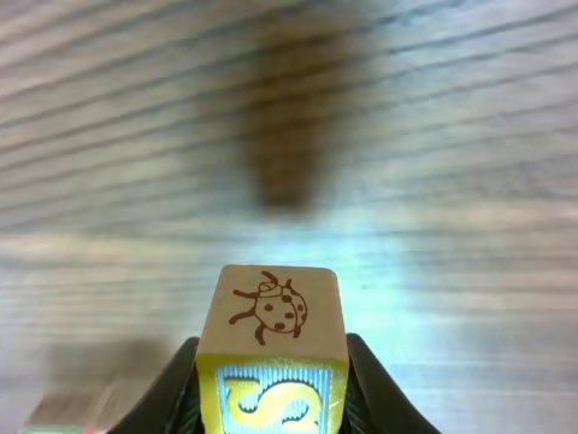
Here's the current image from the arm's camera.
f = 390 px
What is the depth value of the ladybug block near x=273, y=316, in meters? Reply in plain English.
=> Maybe 0.086 metres.
Let me know the depth of point x=515, y=368. I need it in meters. Reply in plain English.
=> Somewhere near 0.158 metres.
Depth-wise, point x=353, y=368 or point x=13, y=256: which comes first? Reply in plain English.
=> Closer: point x=353, y=368
So how far is the ladybug block near x=273, y=316 from point x=233, y=181, in meters? Reply in plain English.
=> 0.057 metres or so.
